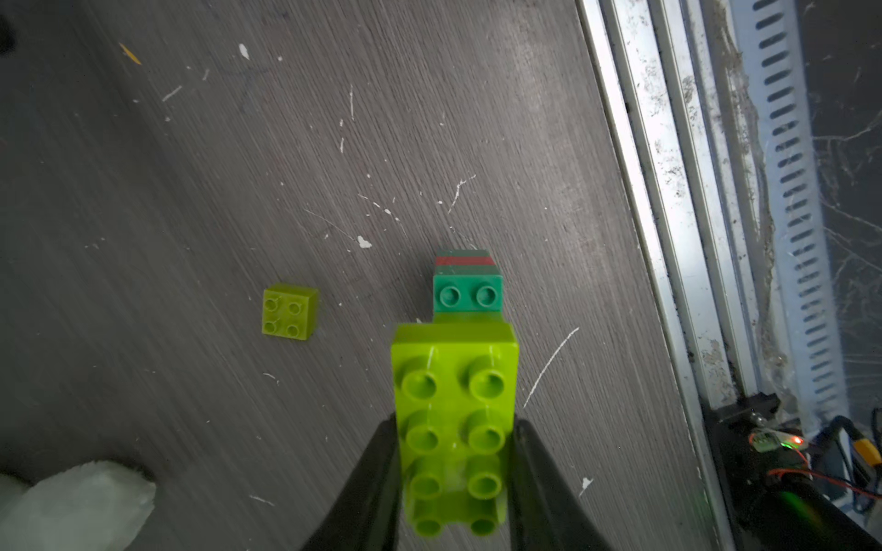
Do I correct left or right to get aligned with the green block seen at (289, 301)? Should be left.
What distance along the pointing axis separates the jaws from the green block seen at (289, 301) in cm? I'd say 12.2 cm.
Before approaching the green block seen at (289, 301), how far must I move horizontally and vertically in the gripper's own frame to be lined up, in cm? Go 11.4 cm to the left and 3.2 cm down.
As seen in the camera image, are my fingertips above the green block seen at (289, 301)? No.
